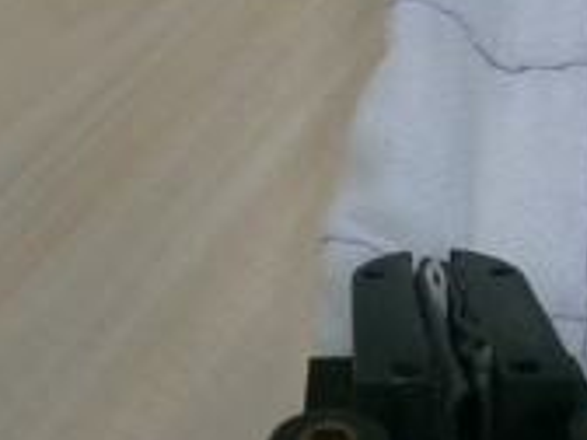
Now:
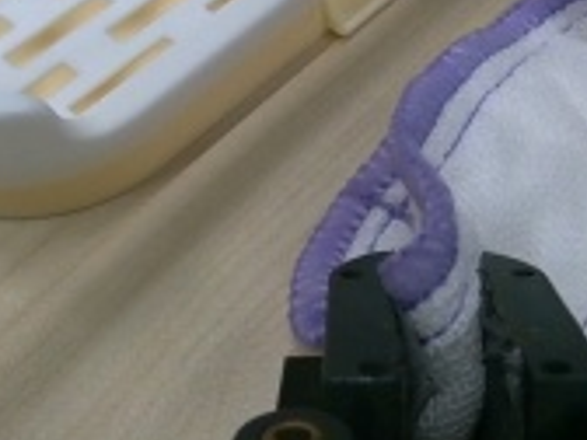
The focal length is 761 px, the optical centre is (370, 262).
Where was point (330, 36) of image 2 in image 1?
out of view
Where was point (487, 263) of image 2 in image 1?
on the gripper
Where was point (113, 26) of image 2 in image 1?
out of view
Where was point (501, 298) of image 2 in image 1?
on the gripper
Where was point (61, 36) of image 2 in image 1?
out of view
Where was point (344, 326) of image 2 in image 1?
on the gripper
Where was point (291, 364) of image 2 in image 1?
on the gripper
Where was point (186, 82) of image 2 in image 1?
out of view
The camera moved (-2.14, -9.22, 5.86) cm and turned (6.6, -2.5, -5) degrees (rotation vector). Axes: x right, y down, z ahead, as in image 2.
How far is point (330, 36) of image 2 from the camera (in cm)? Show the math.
Same point in image 1: out of view, so can't triangulate
Estimated depth ≈ 14.8 cm
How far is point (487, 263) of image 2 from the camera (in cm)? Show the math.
Same point in image 1: it moves with the camera, so can't triangulate
Estimated depth ≈ 9.3 cm
